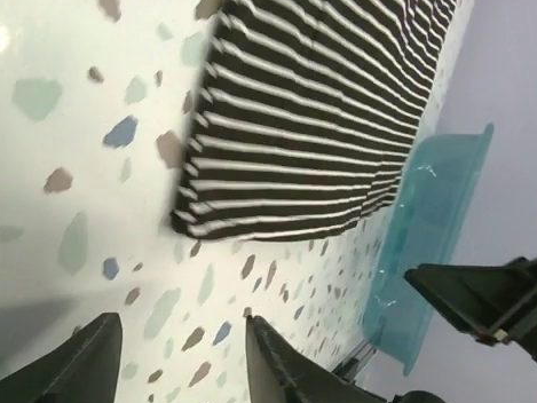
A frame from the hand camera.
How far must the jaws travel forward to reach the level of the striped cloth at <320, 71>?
That'd be 16.6 cm.
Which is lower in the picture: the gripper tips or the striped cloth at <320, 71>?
In the picture, the gripper tips appear lower than the striped cloth at <320, 71>.
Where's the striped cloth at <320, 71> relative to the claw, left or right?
Looks like right.
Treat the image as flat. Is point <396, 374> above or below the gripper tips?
In the image, point <396, 374> is below the gripper tips.
